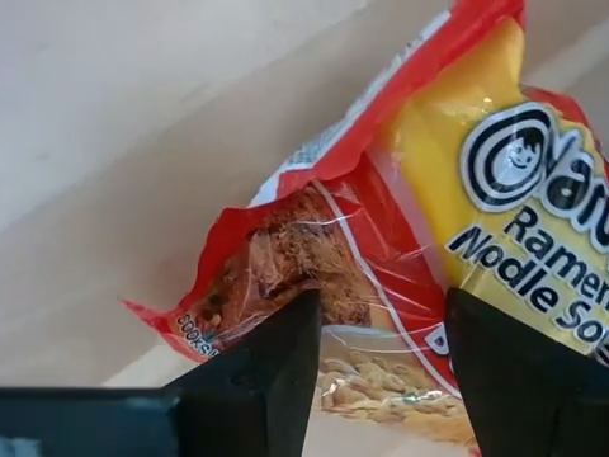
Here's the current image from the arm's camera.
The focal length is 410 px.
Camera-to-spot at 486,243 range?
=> 9.5 cm
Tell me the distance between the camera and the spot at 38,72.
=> 9.9 cm
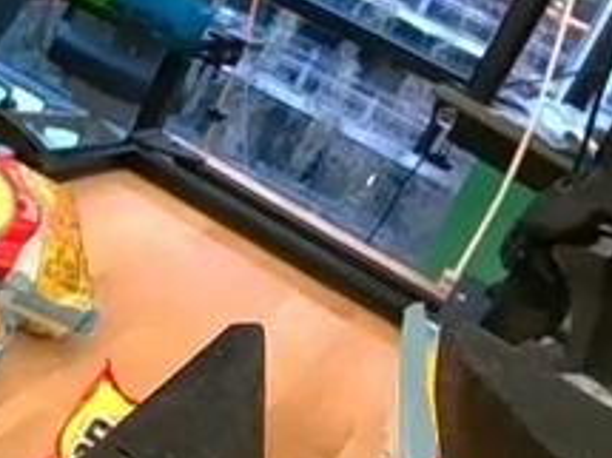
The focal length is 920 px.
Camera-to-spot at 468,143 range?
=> 125.5 cm
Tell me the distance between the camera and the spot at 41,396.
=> 44.1 cm
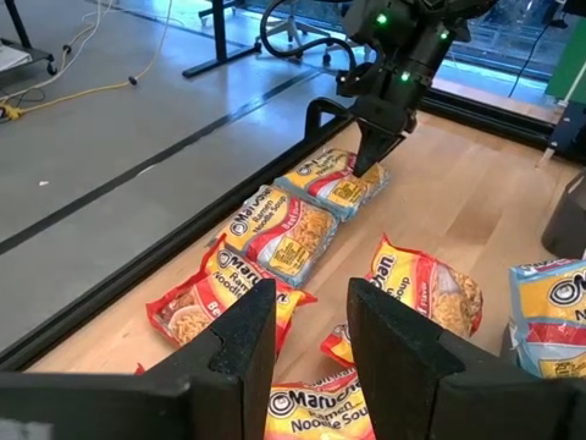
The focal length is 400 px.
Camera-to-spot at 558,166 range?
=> 65.0 cm
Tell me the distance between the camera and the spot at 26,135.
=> 219.6 cm
